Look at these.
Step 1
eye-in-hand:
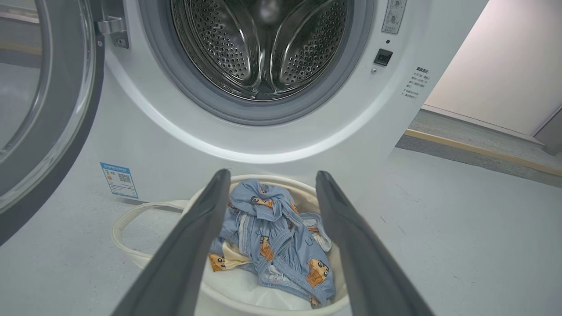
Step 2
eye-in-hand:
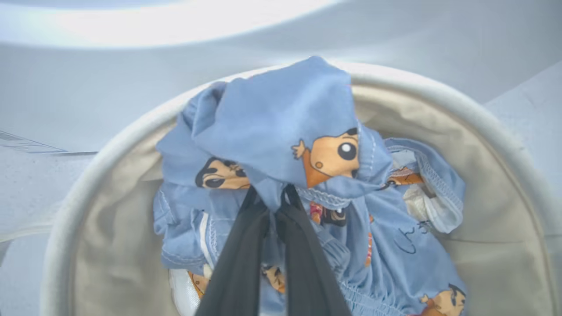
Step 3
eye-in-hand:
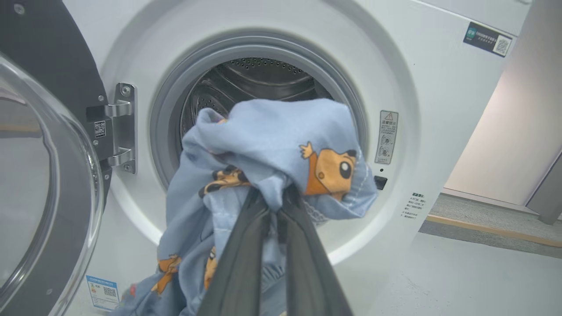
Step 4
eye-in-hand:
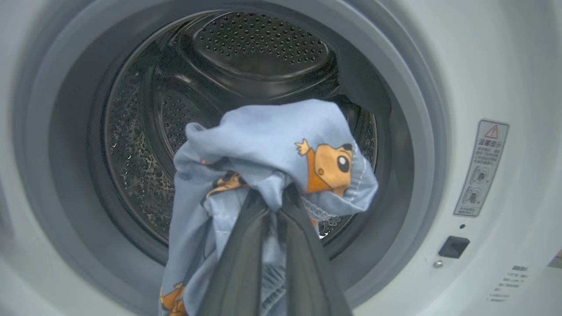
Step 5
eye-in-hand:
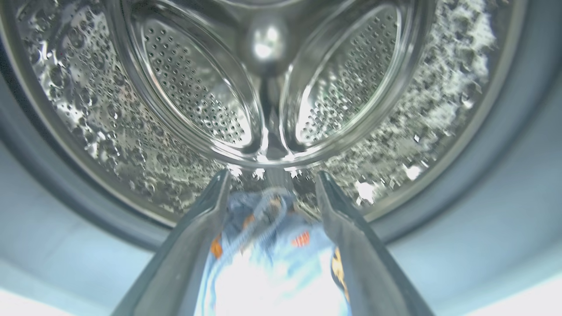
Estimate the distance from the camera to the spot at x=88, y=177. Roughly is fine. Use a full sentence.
The z-distance from the camera to the spot at x=88, y=177 is 17 cm.
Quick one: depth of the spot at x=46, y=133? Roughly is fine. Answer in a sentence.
The camera's distance to the spot at x=46, y=133 comes out to 15 cm.
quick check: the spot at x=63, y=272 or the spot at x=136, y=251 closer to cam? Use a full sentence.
Of the two, the spot at x=63, y=272 and the spot at x=136, y=251, the one nearest the camera is the spot at x=63, y=272.
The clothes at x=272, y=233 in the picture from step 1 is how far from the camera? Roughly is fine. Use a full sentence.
Along the camera's viewing axis, the clothes at x=272, y=233 in the picture from step 1 is 37 cm out.
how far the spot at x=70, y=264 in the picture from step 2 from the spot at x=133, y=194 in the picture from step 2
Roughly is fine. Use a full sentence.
The distance of the spot at x=70, y=264 in the picture from step 2 from the spot at x=133, y=194 in the picture from step 2 is about 6 cm.
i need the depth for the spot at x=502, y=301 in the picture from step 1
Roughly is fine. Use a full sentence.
The depth of the spot at x=502, y=301 in the picture from step 1 is 57 cm.
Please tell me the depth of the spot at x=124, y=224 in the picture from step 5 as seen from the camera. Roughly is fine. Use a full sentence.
Relative to the camera, the spot at x=124, y=224 in the picture from step 5 sits at a depth of 18 cm.
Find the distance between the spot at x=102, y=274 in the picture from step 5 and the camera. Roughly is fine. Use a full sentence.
The estimated depth of the spot at x=102, y=274 in the picture from step 5 from the camera is 15 cm.
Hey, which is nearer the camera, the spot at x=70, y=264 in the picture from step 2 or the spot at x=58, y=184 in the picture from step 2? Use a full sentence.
Between the spot at x=70, y=264 in the picture from step 2 and the spot at x=58, y=184 in the picture from step 2, the one closer to the camera is the spot at x=70, y=264 in the picture from step 2.
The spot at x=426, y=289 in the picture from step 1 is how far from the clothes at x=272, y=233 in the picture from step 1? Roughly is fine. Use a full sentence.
A straight line from the clothes at x=272, y=233 in the picture from step 1 to the spot at x=426, y=289 in the picture from step 1 would be 51 cm long.
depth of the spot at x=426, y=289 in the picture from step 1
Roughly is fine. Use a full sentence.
The camera's distance to the spot at x=426, y=289 in the picture from step 1 comes out to 56 cm.
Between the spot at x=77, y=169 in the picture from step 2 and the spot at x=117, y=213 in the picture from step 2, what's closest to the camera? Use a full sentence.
Weighing the spot at x=77, y=169 in the picture from step 2 against the spot at x=117, y=213 in the picture from step 2 for camera distance, the nearer is the spot at x=117, y=213 in the picture from step 2.
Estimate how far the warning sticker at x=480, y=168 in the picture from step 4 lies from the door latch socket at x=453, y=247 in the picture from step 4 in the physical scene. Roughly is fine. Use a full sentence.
The direct distance between the door latch socket at x=453, y=247 in the picture from step 4 and the warning sticker at x=480, y=168 in the picture from step 4 works out to 8 cm.
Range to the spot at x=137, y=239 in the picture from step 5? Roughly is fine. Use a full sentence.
Measured from the camera, the spot at x=137, y=239 in the picture from step 5 is 17 cm away.
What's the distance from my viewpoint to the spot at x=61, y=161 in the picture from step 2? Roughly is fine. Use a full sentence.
The depth of the spot at x=61, y=161 in the picture from step 2 is 34 cm.
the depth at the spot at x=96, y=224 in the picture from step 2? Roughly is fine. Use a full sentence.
Along the camera's viewing axis, the spot at x=96, y=224 in the picture from step 2 is 16 cm out.
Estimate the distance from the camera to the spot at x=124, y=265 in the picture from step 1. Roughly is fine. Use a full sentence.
The spot at x=124, y=265 in the picture from step 1 lies at roughly 45 cm from the camera.
